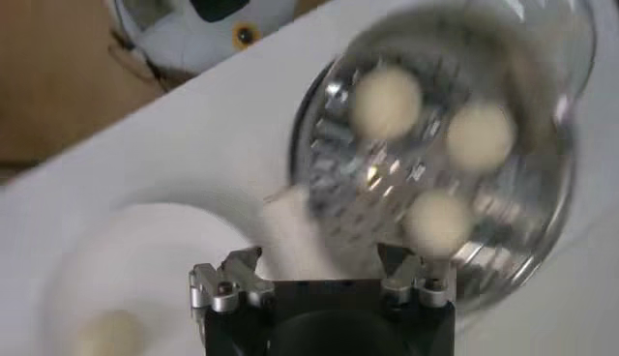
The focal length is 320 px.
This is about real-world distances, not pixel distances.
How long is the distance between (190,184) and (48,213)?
18.9cm

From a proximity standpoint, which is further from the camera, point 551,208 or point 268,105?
point 268,105

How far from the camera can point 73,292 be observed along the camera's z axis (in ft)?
1.424

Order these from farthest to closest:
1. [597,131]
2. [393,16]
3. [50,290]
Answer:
1. [597,131]
2. [50,290]
3. [393,16]

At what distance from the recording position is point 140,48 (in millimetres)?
923

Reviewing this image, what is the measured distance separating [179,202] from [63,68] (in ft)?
3.281

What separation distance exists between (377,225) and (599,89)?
0.560 metres

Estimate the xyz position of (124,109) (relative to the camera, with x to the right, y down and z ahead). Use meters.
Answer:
(-0.660, -0.260, 1.114)

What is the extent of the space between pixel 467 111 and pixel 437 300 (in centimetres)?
29.0

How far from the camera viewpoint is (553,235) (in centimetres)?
33.5

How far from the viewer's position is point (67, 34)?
107.8 centimetres

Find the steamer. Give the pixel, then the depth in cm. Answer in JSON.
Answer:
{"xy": [542, 232], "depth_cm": 34.3}

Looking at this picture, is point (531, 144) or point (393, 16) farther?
point (531, 144)

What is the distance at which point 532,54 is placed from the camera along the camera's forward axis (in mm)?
319

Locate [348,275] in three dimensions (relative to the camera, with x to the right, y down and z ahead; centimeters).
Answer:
(4.3, 10.6, 37.0)

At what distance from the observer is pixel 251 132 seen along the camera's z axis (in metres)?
0.482

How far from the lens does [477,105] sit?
37.7 centimetres

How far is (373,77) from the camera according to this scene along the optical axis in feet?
1.063
